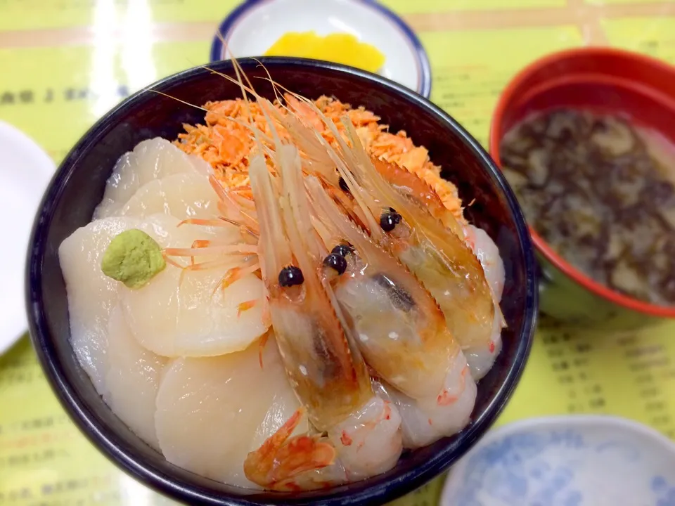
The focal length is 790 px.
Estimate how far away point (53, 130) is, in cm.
35.0
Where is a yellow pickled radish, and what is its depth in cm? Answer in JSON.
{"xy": [328, 50], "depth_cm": 36.1}
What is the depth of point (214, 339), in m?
0.23
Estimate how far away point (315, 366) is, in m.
0.22
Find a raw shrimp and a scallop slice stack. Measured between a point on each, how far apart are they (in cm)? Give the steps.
Raw shrimp: at (314, 353), depth ≈ 22.5 cm
Scallop slice stack: at (174, 323), depth ≈ 23.1 cm
Gap in the image plane ≈ 4.2 cm
Depth gap = 23.1 - 22.5 = 0.6 cm
Straight-line distance = √(gap in the image plane² + depth gap²) = √(4.2² + 0.6²) = 4.2 cm
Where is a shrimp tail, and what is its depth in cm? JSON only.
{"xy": [287, 457], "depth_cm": 22.2}
